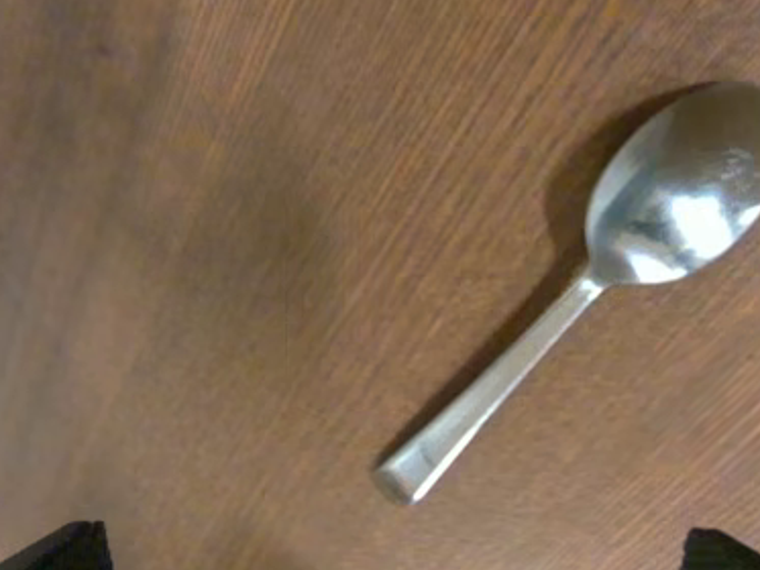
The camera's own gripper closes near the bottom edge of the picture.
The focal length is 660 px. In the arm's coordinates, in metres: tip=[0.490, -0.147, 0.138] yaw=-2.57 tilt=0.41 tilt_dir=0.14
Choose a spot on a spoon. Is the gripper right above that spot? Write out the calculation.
Spoon: at (683, 192)
Spot straight below the gripper: (546, 321)
Offset right in the image ≈ 0.037 m
Offset up in the image ≈ 0.044 m
Image right, in the arm's axes = (cos(yaw), sin(yaw)) = (cos(-2.57), sin(-2.57)) = (-0.841, -0.541)
Image up, in the arm's axes = (-sin(yaw), cos(yaw)) = (0.541, -0.841)
Move = offset right × image right + offset up × image up = 0.037 × (-0.841, -0.541) + 0.044 × (0.541, -0.841) = (-0.007, -0.057) m
Goal = tip + move = (0.490, -0.147) + (-0.007, -0.057) = (0.483, -0.204) m
Length of the move = √((-0.007)² + (-0.057)²) = 0.057 m
Lined up (within 0.02 m)? 0.057 ≥ 0.02, so no
